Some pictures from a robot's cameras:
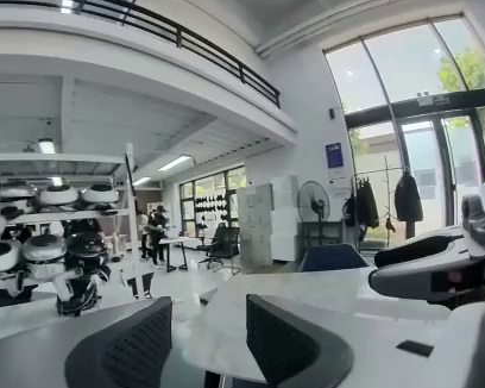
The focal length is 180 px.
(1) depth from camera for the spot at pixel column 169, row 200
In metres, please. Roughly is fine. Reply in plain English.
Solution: Close to 5.3m.
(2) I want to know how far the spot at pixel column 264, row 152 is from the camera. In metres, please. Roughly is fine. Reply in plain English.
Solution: About 4.3m from the camera.
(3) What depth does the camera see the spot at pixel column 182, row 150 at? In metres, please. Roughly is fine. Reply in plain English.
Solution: 4.1m, roughly.
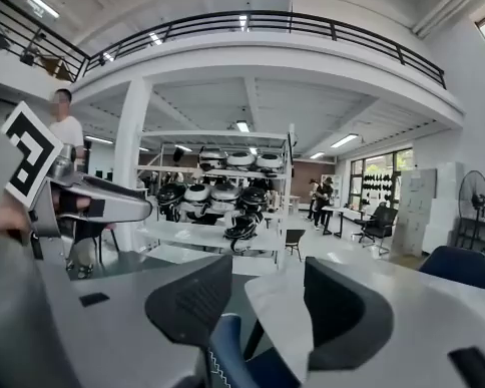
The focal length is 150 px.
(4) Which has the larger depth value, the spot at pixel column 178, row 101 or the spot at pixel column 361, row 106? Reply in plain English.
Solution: The spot at pixel column 178, row 101, I'd say.
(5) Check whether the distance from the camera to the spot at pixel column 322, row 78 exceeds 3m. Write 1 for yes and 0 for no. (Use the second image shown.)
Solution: 0
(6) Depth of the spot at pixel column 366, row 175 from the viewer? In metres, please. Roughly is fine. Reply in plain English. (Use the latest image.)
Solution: Looks like 4.1m.
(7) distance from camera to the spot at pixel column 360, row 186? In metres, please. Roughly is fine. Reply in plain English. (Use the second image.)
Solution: Close to 4.1m.
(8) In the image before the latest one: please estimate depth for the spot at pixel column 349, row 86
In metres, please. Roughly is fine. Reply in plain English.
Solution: It's 3.3m away.
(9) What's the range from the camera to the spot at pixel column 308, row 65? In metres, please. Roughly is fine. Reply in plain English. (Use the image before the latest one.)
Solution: About 3.6m from the camera.
